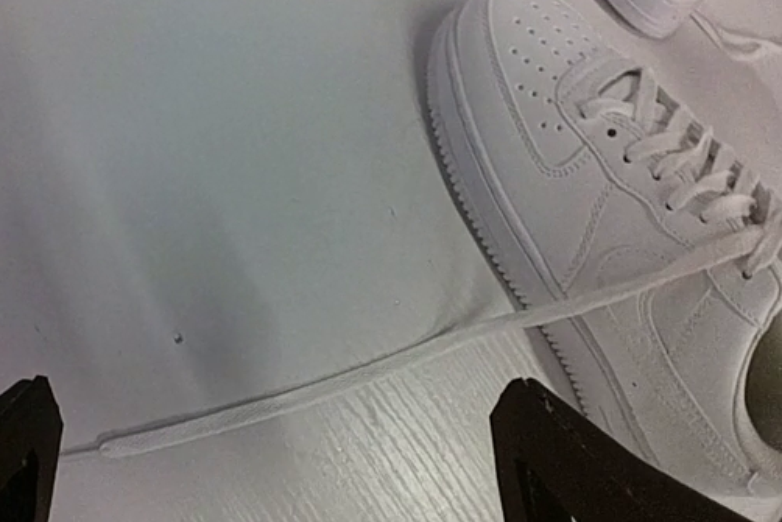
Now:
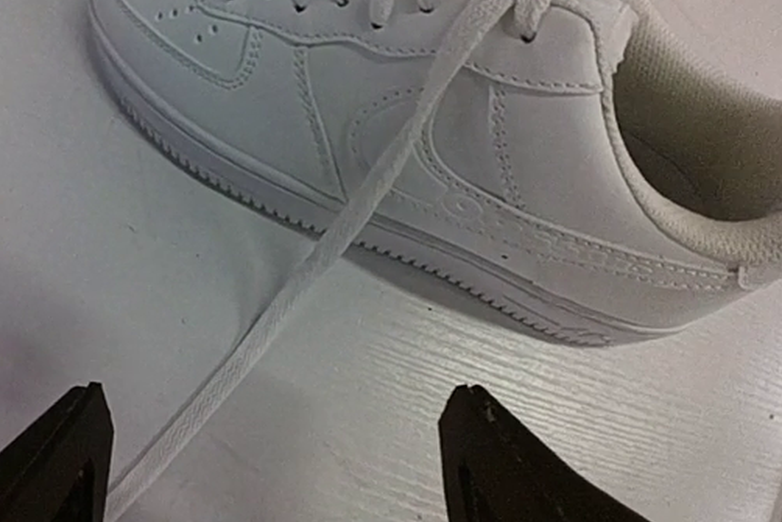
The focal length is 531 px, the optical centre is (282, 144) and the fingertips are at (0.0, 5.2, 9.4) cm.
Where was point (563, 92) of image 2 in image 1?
[744, 317]
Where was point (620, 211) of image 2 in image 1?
[723, 398]
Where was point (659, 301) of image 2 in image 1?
[693, 464]
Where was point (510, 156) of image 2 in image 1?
[692, 331]
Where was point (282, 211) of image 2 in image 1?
[511, 273]
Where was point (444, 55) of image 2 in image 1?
[699, 254]
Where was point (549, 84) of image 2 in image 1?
[740, 308]
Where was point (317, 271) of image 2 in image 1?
[504, 327]
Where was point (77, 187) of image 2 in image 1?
[365, 154]
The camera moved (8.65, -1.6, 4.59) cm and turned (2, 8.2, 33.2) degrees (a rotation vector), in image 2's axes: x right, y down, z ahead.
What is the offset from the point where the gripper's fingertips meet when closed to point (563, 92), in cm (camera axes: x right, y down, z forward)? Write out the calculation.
Same point in image 1: (744, 317)
Lens distortion: too large to triangulate
Depth by eye ≈ 10.2 cm
Right of the camera ≈ 6.0 cm
Down from the camera ≈ -1.1 cm
From the fingertips = (right, down, depth) − fingertips = (6.0, -1.1, 10.2) − (0.0, 5.2, 9.4) = (6.0, -6.3, 0.8) cm
Between the fingers? no
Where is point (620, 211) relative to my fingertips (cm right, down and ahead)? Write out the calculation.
Same point in image 1: (723, 398)
Lens distortion: too large to triangulate
Depth by eye ≈ 10.7 cm
Right of the camera ≈ 8.0 cm
Down from the camera ≈ 1.6 cm
From the fingertips = (right, down, depth) − fingertips = (8.0, 1.6, 10.7) − (0.0, 5.2, 9.4) = (8.0, -3.6, 1.3) cm
Between the fingers? no
